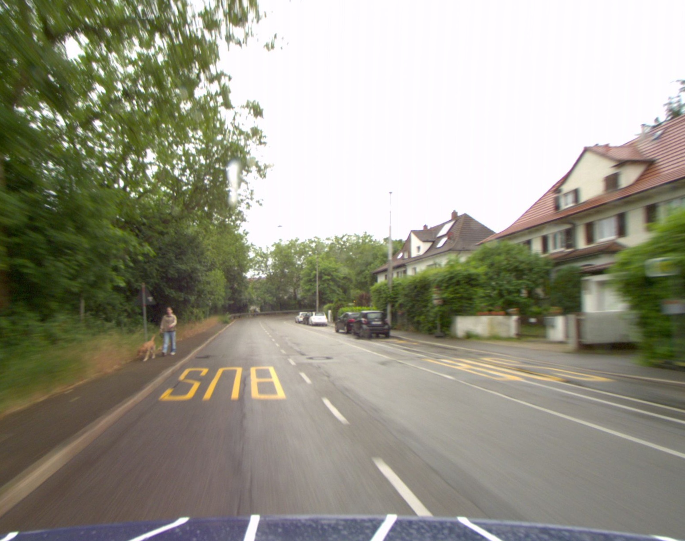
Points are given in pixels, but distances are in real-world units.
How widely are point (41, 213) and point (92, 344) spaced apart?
3911 millimetres

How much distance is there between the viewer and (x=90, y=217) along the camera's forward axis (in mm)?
10434

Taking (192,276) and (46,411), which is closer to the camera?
(46,411)

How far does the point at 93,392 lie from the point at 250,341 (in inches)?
516

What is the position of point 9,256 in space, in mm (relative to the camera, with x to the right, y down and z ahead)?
(-8100, -399, 8441)

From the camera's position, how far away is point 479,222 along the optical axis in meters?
48.1

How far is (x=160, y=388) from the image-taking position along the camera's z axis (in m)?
7.87

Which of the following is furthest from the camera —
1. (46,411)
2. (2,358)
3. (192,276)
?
(192,276)

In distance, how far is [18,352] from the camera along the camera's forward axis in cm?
683

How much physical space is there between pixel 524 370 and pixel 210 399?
8.44m

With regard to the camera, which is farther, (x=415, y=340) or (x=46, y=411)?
(x=415, y=340)

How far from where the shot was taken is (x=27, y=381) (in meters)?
5.69

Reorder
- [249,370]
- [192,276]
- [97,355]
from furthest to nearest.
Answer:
[192,276] → [249,370] → [97,355]

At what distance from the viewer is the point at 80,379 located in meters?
7.19

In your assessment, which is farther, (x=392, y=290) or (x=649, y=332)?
(x=392, y=290)

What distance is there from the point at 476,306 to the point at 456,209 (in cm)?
2714

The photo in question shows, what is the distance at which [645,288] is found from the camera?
11533 mm

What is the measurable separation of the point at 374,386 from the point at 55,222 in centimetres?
881

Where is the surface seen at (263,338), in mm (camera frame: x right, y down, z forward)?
(-4760, 3965, 22923)

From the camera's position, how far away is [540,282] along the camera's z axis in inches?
1247

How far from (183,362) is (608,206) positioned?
24.9 metres

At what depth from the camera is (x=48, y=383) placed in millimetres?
6119

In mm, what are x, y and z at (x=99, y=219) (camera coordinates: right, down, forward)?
(-6790, -1450, 10309)
